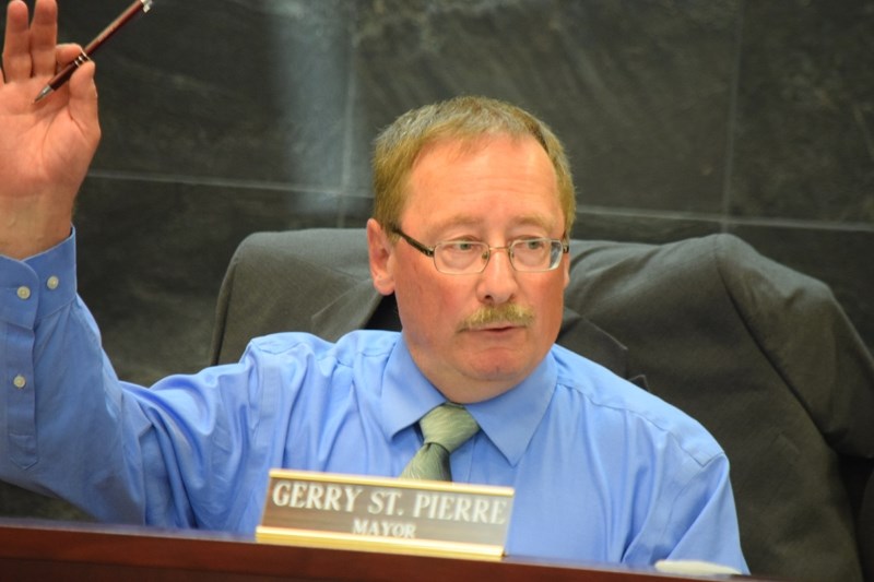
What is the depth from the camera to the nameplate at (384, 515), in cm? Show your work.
Edges: (265, 505), (509, 524)
Actual size parallel to the image plane ≈ 19.0 cm
Apparent size = √((509 − 265)² + (524 − 505)²) = 245 px
Focal length ≈ 3830 px
Depth = focal length × actual size ÷ apparent size = 3830 × 19.0 ÷ 245 = 297.0 cm
